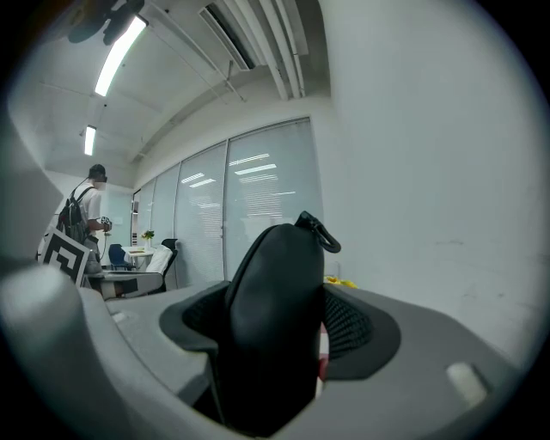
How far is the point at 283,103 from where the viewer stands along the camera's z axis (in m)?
1.293

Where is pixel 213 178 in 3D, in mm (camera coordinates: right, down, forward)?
(-828, -553, 1543)

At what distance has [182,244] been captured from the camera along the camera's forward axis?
1.660 meters

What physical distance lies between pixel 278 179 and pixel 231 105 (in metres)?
1.608

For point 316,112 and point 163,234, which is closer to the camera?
point 316,112

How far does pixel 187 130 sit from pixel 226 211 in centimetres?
203.7

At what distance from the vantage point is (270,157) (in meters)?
1.311

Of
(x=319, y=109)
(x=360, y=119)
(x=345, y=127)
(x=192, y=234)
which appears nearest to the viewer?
(x=360, y=119)

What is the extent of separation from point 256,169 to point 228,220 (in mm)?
648

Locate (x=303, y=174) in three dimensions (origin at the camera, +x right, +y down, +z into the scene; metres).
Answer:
(0.251, -0.447, 1.184)

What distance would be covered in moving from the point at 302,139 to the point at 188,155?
180.1cm

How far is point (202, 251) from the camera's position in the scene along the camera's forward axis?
151.4 centimetres

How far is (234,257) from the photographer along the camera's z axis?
1.358 metres

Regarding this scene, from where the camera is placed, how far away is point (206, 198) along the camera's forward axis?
1.548m

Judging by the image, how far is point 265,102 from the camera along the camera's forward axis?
137.8 cm

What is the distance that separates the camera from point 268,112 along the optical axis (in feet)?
4.415

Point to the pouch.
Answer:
(273, 301)

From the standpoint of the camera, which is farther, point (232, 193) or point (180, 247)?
point (180, 247)
